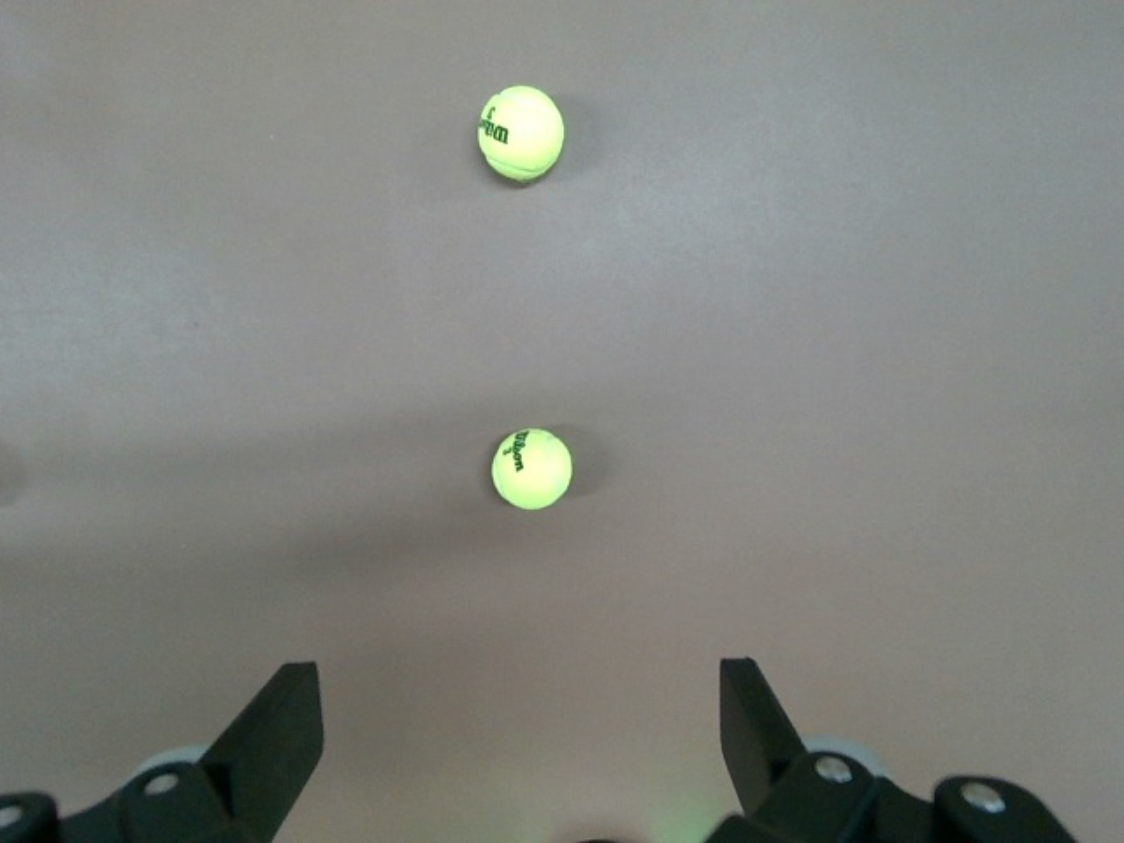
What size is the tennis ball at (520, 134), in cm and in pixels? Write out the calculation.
Real span ≈ 6.6 cm
Endpoints: (478, 134), (562, 134)
Apparent span = 562 − 478 = 84 px
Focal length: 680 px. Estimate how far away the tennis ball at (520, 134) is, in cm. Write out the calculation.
Distance = focal length × real span / apparent span = 680 × 6.6 / 84 = 53.4 cm
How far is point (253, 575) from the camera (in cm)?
64.6
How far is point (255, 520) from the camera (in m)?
0.635
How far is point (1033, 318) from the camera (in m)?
0.597
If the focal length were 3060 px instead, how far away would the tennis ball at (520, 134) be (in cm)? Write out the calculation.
Distance = focal length × real span / apparent span = 3060 × 6.6 / 84 = 240.4 cm
